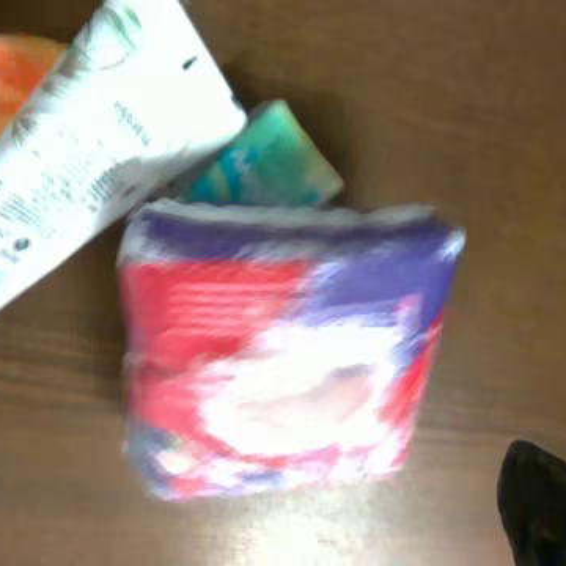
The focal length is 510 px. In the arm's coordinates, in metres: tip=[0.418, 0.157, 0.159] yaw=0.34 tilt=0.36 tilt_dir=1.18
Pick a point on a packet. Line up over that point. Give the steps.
Packet: pixel (285, 297)
Spot straight below the gripper: (175, 338)
Error right in the picture ≈ 0.038 m
Error up in the picture ≈ 0.014 m
Picture right, in the arm's axes = (cos(yaw), sin(yaw)) = (cos(0.34), sin(0.34)) = (0.943, 0.333)
Picture up, in the arm's axes = (-sin(yaw), cos(yaw)) = (-0.333, 0.943)
Move = error right × picture right + error up × picture up = 0.038 × (0.943, 0.333) + 0.014 × (-0.333, 0.943) = (0.031, 0.026) m
New position = tip + move = (0.418, 0.157) + (0.031, 0.026) = (0.449, 0.183) m
Distance to move = √(0.031² + 0.026²) = 0.040 m
Lined up to begin with (within 0.02 m)? 0.040 ≥ 0.02, so no
